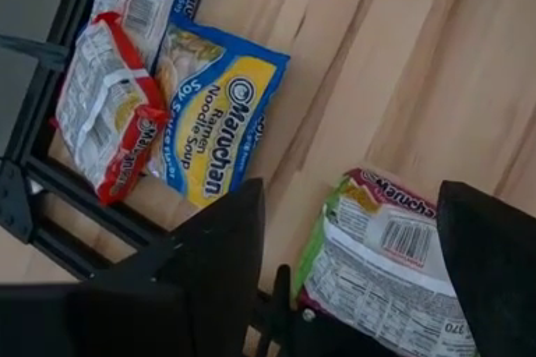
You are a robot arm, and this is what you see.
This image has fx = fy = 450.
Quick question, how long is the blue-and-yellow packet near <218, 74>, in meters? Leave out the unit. 0.125
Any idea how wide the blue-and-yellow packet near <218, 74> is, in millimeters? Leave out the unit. 78
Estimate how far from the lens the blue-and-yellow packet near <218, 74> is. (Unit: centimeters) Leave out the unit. 33.5
